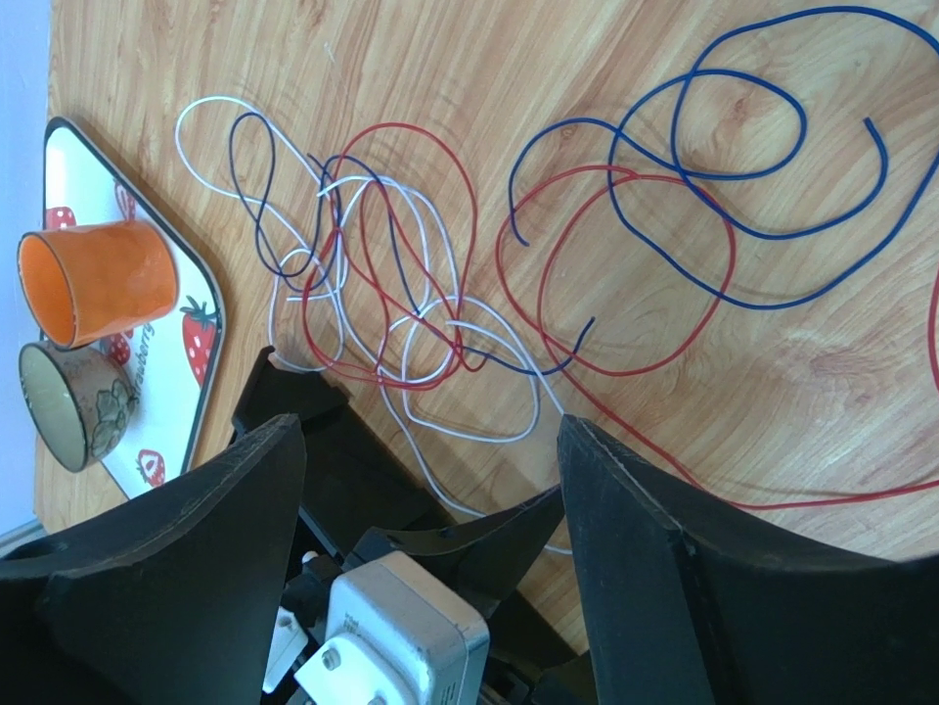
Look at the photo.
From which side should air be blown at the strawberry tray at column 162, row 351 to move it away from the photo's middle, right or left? Right.
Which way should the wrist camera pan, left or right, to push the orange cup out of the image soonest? Right.
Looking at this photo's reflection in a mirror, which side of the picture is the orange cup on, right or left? Right.
